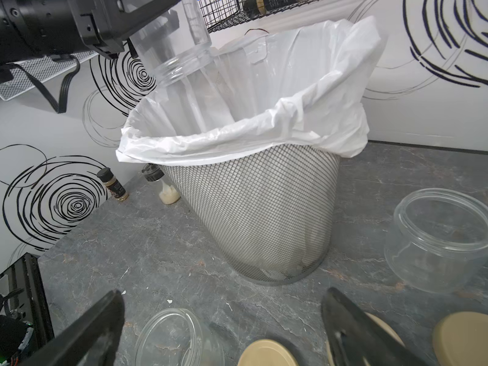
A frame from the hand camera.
(1) Current distance from fingertips to the round tan lid @ column 264, row 352 in inches?
Solution: about 9.4in
